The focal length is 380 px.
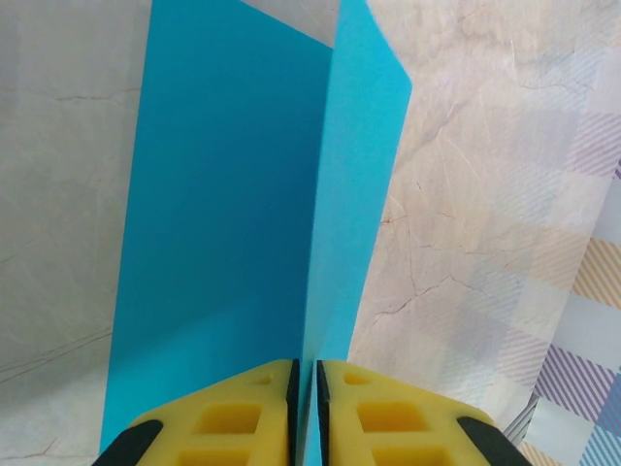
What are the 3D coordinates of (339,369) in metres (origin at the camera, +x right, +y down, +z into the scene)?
(0.007, 0.029, 0.081)

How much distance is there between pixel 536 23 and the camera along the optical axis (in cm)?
19.7

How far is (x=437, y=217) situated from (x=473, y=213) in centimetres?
4.2

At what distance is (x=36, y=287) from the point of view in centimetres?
7.7

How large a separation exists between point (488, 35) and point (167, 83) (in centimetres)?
15.2

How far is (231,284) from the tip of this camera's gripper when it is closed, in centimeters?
3.4

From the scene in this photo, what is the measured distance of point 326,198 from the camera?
12.2 centimetres

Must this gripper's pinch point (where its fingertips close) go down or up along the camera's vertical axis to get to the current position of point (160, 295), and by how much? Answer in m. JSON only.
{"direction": "up", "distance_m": 0.020}

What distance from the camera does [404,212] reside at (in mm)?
164

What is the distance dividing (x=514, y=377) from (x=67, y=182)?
48.8 cm

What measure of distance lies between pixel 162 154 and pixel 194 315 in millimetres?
43

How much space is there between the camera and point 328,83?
109 mm

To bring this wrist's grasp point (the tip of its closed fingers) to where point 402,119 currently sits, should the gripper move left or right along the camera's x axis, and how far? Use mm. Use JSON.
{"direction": "right", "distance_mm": 36}

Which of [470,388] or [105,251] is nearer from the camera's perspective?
[105,251]

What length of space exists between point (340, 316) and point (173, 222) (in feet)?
0.270

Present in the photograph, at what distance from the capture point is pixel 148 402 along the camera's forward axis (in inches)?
4.04

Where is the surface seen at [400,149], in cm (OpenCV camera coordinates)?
(3.7, -3.3, 14.8)

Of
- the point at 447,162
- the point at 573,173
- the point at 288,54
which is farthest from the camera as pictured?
the point at 573,173

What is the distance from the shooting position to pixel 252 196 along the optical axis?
0.104 metres

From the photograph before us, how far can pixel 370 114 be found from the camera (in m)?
0.126

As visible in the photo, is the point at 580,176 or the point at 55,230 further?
the point at 580,176

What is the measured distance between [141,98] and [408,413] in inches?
3.21

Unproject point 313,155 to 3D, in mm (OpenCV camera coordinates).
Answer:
(3, -23, 114)

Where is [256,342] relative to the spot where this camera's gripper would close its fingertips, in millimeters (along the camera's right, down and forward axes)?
(-16, -1, 28)

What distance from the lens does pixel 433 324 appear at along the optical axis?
0.222 meters

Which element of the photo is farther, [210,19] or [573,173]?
[573,173]

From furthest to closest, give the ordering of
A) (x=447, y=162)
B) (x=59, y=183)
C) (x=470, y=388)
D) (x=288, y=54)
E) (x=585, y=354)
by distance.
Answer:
(x=585, y=354) > (x=470, y=388) > (x=447, y=162) > (x=288, y=54) > (x=59, y=183)
